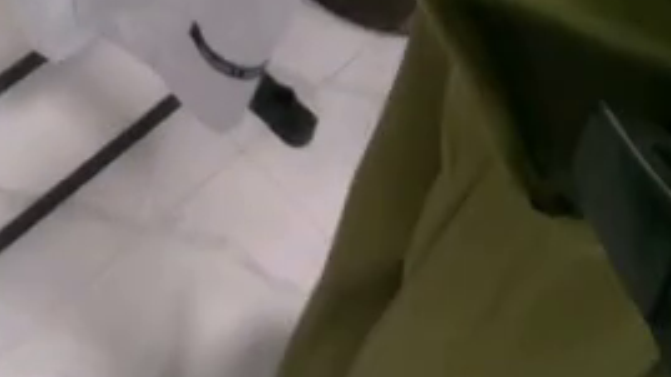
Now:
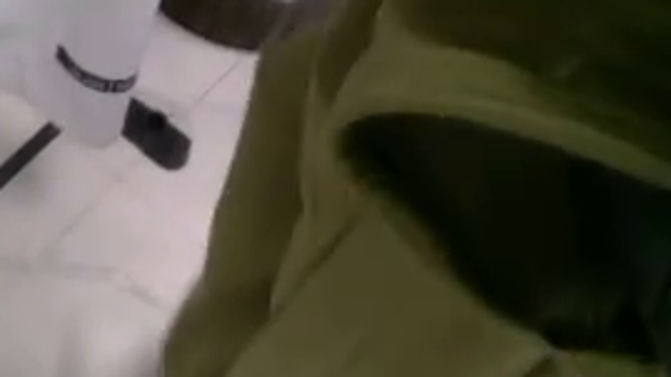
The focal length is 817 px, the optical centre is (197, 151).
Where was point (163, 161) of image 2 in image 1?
[287, 137]
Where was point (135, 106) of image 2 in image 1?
[266, 81]
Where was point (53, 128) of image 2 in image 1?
[175, 101]
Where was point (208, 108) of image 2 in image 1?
[338, 87]
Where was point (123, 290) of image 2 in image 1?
[237, 262]
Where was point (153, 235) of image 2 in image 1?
[271, 211]
